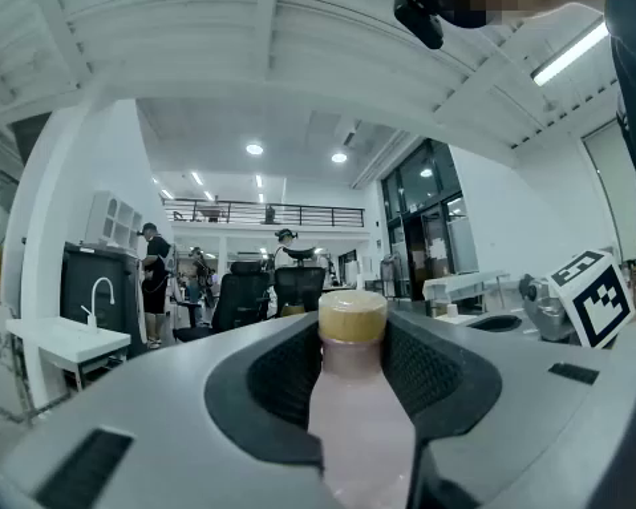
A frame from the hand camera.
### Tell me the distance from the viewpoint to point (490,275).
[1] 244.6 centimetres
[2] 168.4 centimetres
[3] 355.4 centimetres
[1]

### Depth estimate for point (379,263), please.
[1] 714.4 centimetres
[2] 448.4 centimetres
[1]

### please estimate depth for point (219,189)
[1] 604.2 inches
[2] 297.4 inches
[2]

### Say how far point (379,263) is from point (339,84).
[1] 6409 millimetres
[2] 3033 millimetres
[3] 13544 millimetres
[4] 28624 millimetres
[1]

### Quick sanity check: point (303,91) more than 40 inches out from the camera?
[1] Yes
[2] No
[1]

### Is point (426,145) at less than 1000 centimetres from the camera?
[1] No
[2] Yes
[2]

